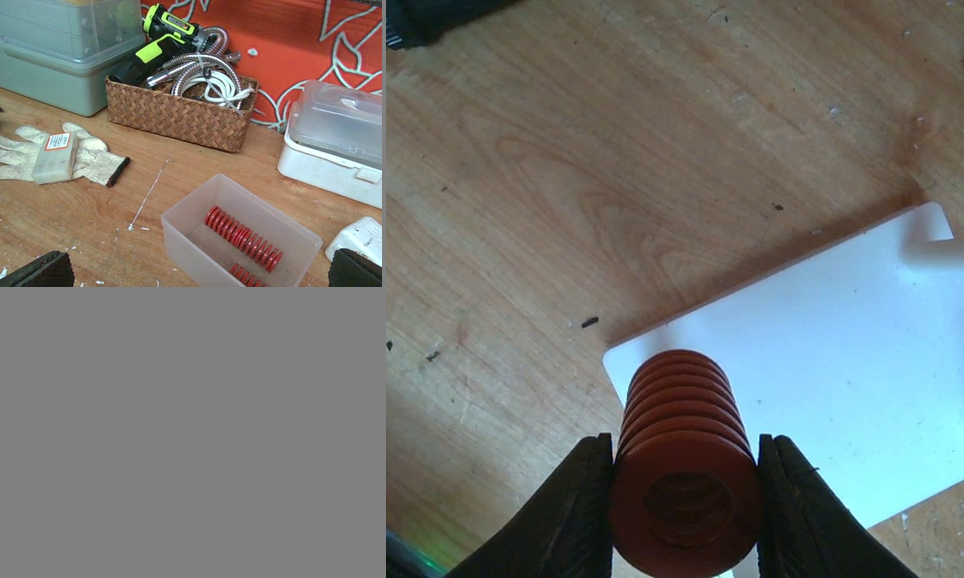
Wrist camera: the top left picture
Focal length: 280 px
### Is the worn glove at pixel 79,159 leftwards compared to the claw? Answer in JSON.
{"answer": true}

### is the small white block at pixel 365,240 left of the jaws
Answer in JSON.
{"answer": false}

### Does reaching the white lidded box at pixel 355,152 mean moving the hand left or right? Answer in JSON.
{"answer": "right"}

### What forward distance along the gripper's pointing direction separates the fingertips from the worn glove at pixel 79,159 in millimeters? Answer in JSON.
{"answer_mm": 307}

